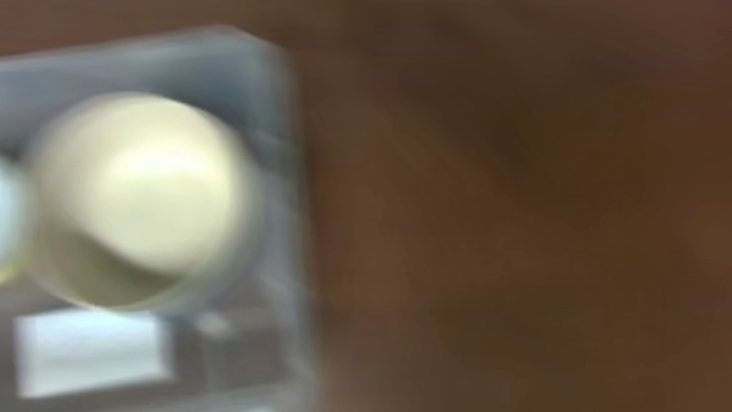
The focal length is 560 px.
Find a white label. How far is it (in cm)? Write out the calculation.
Pixel: (88, 349)
Endpoints: (17, 357), (167, 340)
Apparent size = sqrt((167 - 17)^2 + (357 - 340)^2) = 151 px
Real size ≈ 13.2 cm
Depth = focal length * real size / apparent size = 560 * 13.2 / 151 = 49.0 cm
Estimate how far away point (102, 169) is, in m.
0.443
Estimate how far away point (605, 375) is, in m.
0.484
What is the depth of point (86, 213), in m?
0.429
